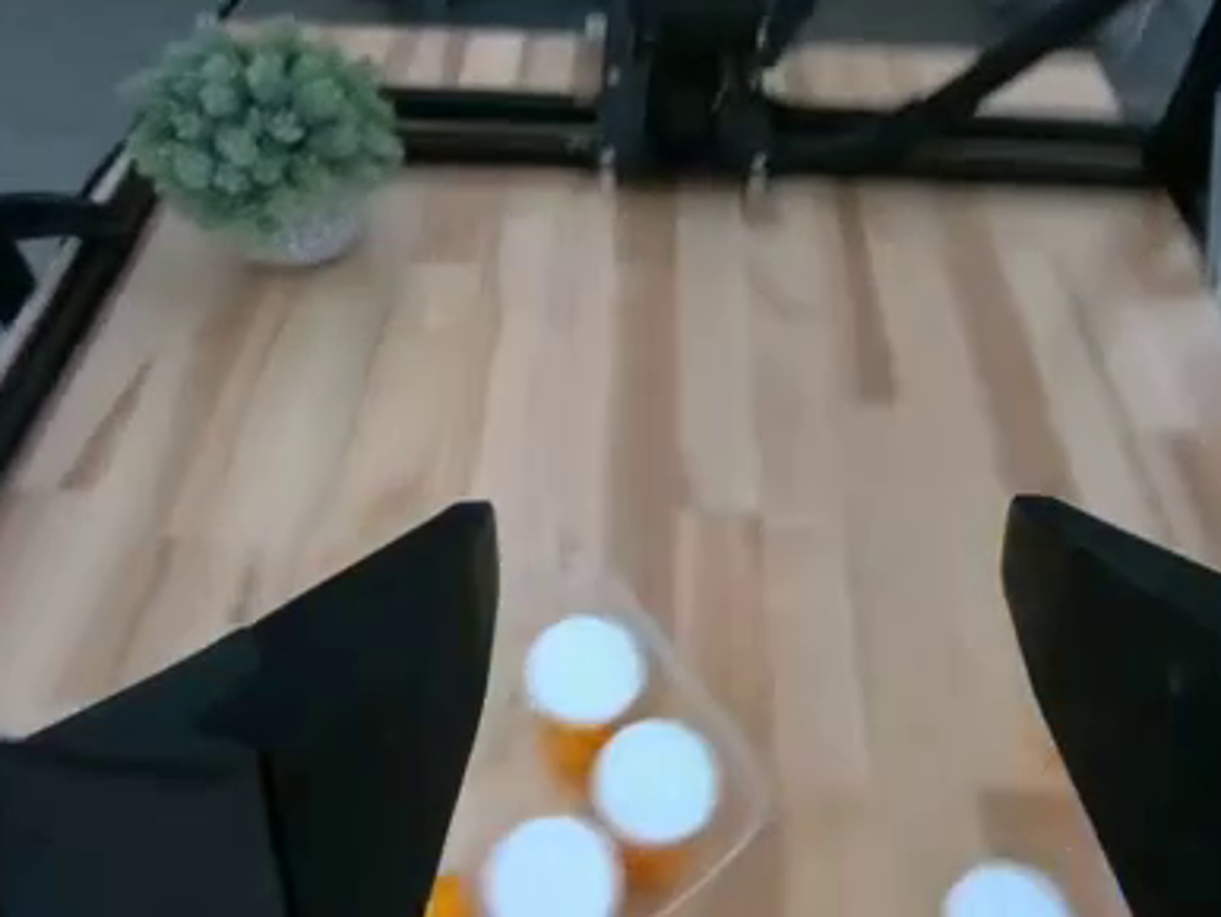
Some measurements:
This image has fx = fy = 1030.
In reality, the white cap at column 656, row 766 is 4.7 cm wide.
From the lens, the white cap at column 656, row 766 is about 38.0 cm away.
